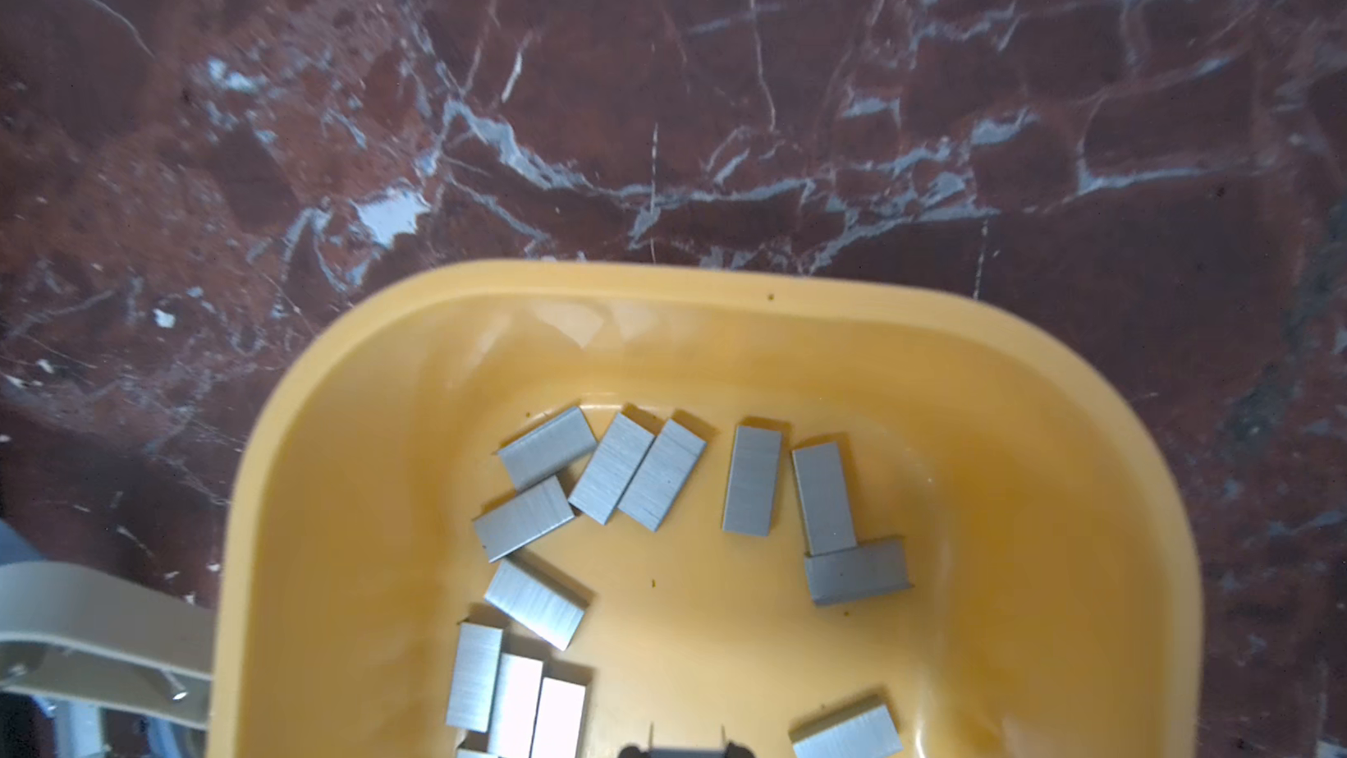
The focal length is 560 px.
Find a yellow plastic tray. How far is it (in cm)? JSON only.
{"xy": [1035, 658], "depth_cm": 12.1}
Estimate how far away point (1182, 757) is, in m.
0.091
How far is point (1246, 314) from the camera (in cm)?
14.9
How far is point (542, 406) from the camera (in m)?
0.158
